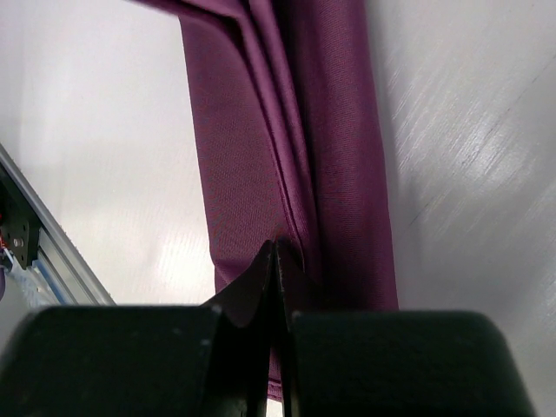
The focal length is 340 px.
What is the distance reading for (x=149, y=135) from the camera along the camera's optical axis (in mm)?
205

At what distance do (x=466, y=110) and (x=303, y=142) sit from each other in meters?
0.055

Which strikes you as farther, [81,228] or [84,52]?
[81,228]

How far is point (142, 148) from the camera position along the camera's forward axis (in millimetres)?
211

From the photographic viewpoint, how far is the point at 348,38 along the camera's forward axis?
11.6 centimetres

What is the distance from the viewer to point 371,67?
118mm

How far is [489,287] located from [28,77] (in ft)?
1.258

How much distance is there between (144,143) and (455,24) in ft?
0.571

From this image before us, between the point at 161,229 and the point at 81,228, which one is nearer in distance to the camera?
the point at 161,229

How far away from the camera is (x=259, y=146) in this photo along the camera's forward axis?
0.146 meters

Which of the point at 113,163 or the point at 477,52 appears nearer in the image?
the point at 477,52

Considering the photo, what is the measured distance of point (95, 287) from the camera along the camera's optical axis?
0.922ft

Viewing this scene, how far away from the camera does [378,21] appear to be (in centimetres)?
11.6

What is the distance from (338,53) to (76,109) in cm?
22.4

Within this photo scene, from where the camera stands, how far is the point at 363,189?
0.121m

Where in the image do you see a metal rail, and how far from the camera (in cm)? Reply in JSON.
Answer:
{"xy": [62, 246], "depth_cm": 31.1}

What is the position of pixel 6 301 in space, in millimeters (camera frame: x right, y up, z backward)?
(-347, -118, -428)

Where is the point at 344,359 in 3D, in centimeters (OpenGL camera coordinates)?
(0.6, -1.4, -3.1)
